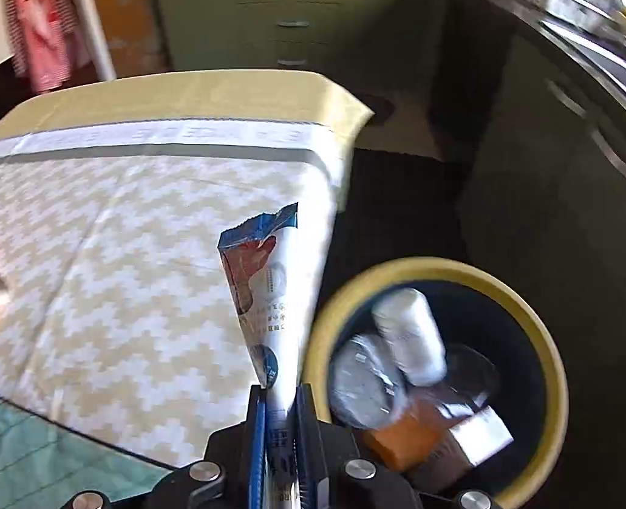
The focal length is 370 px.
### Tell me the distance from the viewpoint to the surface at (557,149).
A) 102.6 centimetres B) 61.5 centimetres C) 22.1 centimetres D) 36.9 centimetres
B)

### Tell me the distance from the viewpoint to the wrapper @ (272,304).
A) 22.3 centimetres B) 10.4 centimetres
B)

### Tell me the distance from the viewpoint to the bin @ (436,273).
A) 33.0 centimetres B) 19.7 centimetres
A)

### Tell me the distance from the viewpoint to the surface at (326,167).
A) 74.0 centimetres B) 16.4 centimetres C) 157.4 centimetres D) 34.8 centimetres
D)

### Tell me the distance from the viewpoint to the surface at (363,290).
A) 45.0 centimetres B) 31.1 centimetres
B)

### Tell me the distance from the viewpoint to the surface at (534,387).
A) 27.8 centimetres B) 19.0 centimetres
A)

